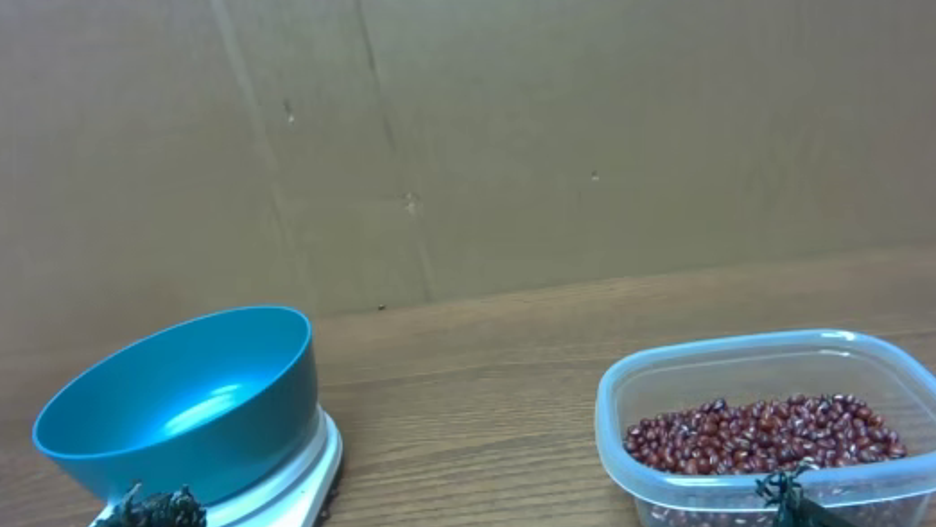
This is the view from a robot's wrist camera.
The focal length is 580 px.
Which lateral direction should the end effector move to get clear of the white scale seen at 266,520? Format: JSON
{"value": "right"}
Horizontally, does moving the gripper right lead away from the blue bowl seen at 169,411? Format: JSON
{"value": true}
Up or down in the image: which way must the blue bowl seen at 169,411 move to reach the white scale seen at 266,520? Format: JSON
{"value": "down"}
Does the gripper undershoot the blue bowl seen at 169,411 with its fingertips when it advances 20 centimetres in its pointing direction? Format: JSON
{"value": true}
